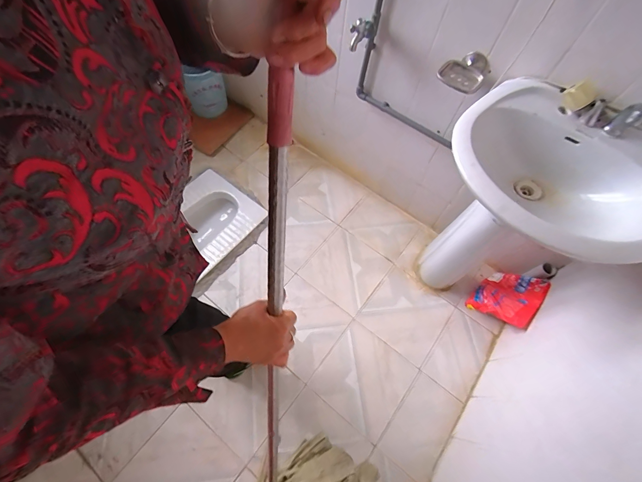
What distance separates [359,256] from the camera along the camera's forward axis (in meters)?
1.341

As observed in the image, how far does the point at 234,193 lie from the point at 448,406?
4.138 ft

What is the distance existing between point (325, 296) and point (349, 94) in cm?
80.5

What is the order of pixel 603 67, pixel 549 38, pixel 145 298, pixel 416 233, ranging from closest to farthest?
pixel 145 298 → pixel 603 67 → pixel 549 38 → pixel 416 233

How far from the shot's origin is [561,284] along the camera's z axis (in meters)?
1.071

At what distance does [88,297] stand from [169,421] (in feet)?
3.177

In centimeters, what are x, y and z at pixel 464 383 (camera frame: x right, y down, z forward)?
(53.0, 52.4, 112.6)

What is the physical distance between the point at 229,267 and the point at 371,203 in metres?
0.722

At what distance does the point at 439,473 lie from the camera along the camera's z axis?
95.7 centimetres

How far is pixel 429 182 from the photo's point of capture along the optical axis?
1237 mm

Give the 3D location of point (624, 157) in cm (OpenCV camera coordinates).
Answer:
(67.2, -18.5, 67.6)

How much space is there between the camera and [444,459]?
973 millimetres

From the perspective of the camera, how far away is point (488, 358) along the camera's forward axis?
3.766 ft

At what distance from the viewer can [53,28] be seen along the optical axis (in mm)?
160

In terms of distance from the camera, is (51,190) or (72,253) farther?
(72,253)

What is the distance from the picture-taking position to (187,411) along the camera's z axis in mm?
1050

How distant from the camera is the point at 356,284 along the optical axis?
1.292 meters

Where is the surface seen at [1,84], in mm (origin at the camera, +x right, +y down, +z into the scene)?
(-144, -70, 138)

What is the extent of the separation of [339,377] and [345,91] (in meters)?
1.089

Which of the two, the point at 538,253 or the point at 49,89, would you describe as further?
the point at 538,253

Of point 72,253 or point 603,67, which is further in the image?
point 603,67

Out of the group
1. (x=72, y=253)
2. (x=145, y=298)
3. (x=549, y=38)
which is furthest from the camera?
(x=549, y=38)

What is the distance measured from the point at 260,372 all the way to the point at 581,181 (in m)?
1.114
